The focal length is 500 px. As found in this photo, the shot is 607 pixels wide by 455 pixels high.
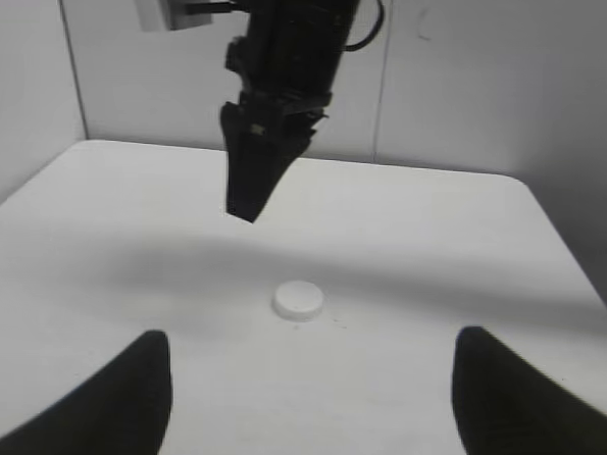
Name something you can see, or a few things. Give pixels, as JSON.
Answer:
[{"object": "cap", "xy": [298, 298]}]

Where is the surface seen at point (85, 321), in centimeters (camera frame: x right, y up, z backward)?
(-17.6, -7.6, -40.8)

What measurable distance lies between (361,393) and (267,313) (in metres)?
0.106

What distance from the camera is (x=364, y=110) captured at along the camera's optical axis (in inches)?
27.70

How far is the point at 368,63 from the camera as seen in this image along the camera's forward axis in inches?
26.23

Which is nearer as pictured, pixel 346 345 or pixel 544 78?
pixel 346 345

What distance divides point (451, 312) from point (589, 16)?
0.423m

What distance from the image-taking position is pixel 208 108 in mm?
693

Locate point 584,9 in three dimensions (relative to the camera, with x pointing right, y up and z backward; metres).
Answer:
(0.337, 0.262, -0.602)

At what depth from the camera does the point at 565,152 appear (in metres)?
0.701

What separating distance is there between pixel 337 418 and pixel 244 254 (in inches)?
7.76

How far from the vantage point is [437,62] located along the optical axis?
2.153ft

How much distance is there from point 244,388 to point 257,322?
6.7 cm

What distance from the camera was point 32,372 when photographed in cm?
36.4

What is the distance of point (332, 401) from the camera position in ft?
1.183

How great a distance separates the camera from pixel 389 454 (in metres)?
0.329

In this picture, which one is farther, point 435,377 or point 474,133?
point 474,133
